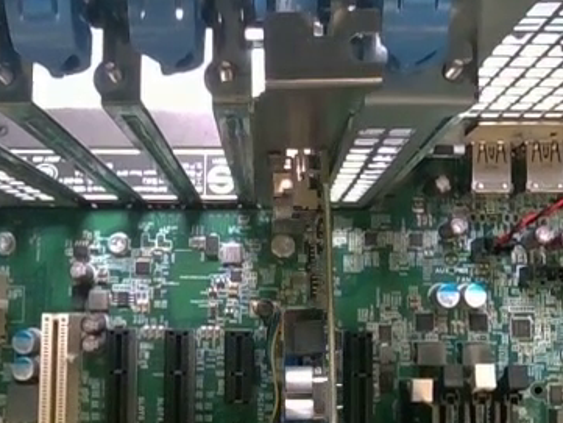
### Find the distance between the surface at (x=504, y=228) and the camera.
22.2 centimetres

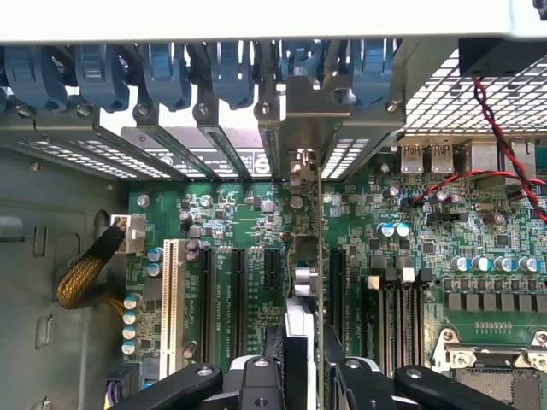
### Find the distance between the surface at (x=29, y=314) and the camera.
14.8 centimetres

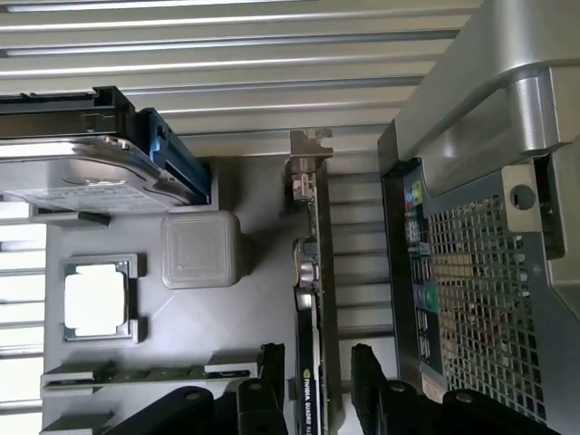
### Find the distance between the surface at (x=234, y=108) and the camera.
29.2 centimetres

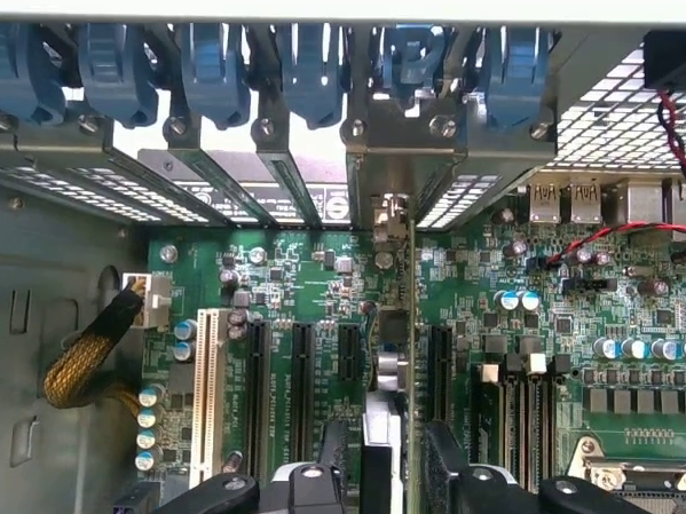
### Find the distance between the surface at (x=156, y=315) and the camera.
19.5 centimetres

